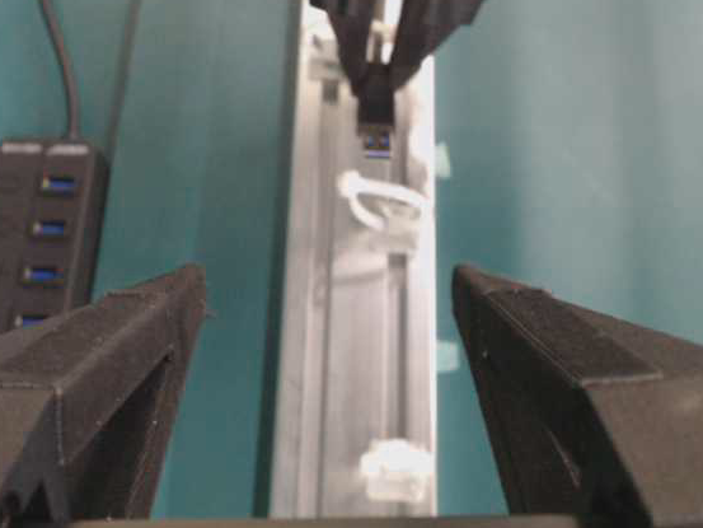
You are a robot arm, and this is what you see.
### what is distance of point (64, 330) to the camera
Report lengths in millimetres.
The depth is 108 mm.

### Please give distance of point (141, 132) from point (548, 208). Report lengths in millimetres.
Approximately 191 mm.

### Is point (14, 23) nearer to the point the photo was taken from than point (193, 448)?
No

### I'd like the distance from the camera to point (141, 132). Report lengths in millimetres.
It's roughly 380 mm from the lens.

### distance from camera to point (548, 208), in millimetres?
Depth: 364 mm.

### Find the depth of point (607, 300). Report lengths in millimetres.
347 mm.

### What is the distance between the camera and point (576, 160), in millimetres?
It's roughly 372 mm from the lens.

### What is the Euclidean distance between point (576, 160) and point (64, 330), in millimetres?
It comes to 305 mm.

